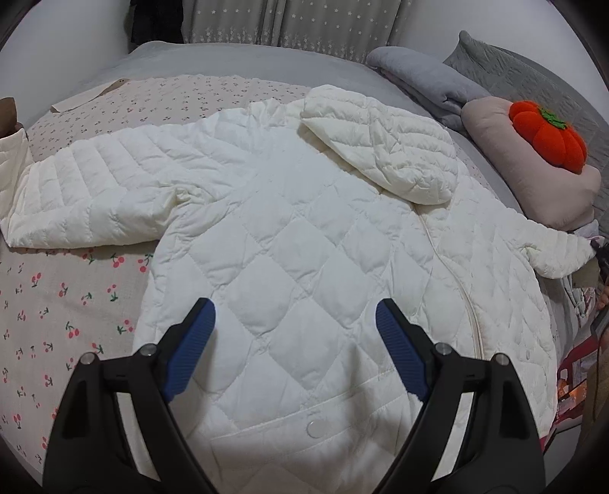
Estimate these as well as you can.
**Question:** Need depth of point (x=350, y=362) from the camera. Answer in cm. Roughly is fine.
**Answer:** Somewhere near 13 centimetres.

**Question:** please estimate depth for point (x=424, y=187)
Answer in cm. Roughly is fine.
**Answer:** 23 centimetres, roughly.

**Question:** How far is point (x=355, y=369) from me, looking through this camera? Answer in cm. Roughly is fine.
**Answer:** 12 centimetres.

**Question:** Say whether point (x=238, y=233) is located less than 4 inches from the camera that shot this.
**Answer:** No

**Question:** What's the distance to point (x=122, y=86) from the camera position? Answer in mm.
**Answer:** Around 352 millimetres.

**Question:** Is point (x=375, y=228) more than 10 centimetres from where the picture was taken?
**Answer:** Yes

